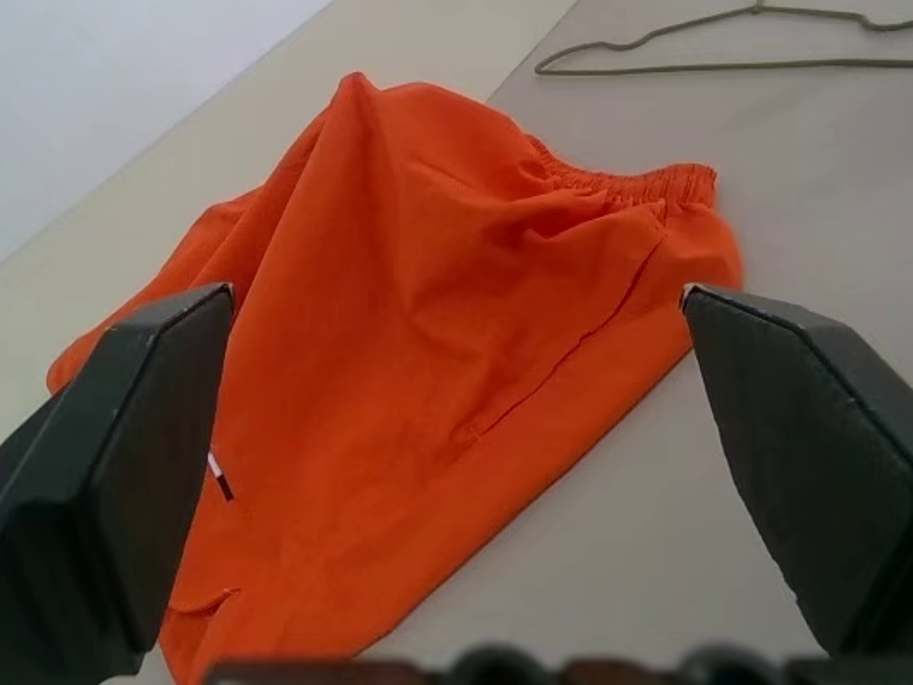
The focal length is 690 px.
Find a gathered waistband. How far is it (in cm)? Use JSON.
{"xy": [681, 181], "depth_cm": 34.7}
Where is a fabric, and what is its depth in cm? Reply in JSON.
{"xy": [456, 296], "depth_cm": 33.3}
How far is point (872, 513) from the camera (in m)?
0.065
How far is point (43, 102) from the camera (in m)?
0.762
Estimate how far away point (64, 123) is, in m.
0.776
